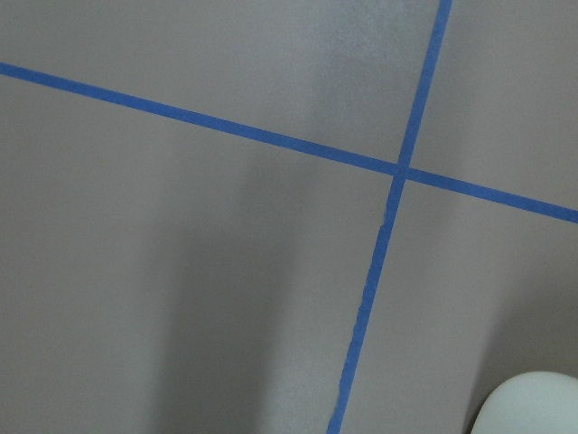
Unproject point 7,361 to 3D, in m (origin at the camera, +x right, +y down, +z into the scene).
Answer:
(-0.233, 0.120, 0.343)

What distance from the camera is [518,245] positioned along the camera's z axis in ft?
1.095

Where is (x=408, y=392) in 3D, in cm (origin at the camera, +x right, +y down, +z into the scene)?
(9.4, 14.1, 33.1)

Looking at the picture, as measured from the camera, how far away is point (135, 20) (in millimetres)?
354

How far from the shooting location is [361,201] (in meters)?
0.340

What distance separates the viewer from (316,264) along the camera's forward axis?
33.8 cm

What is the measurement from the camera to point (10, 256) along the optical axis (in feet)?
1.138

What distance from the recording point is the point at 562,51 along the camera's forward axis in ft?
1.115

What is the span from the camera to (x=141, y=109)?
34.9 cm

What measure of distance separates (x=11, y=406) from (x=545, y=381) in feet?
1.361

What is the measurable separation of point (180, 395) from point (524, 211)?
0.314 m

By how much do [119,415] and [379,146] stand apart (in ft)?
0.998

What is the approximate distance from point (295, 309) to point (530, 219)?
0.202 metres

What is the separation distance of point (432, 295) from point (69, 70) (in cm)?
35.5

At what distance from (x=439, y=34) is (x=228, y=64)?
176 millimetres

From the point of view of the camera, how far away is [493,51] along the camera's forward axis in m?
0.342

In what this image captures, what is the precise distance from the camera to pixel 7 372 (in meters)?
0.342

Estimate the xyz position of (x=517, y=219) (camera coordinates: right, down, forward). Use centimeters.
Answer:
(18.3, 0.3, 33.5)
